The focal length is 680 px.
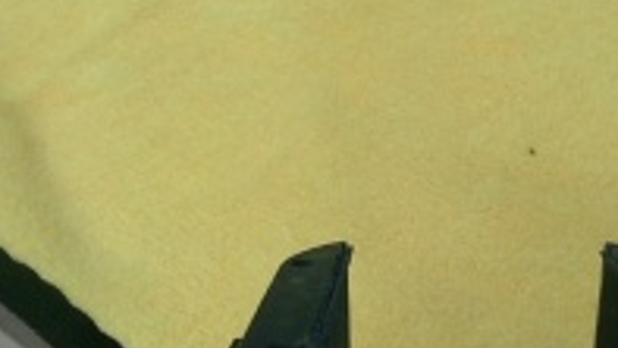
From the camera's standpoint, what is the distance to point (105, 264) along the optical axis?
0.581 ft

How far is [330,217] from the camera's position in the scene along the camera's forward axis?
0.175 meters

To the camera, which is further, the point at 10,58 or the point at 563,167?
the point at 10,58

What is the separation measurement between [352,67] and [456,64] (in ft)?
0.103

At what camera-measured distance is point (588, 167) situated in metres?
0.176

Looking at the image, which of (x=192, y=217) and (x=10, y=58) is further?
(x=10, y=58)

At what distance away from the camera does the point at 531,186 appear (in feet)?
0.571

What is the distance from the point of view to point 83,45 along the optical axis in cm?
23.7

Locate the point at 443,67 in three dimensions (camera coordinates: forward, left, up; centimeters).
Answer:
(20.8, -4.1, 3.2)

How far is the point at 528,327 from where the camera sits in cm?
14.6

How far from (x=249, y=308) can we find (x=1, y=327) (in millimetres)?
60

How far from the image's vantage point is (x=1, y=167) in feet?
0.676

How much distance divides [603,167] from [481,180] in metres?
0.033

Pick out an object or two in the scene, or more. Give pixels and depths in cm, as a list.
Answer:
- cloth (381, 114): 19.7 cm

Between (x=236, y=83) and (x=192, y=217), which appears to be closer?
(x=192, y=217)

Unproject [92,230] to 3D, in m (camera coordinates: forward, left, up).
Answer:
(0.185, 0.055, -0.015)

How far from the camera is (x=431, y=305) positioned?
6.07 inches

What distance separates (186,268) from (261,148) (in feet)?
0.134
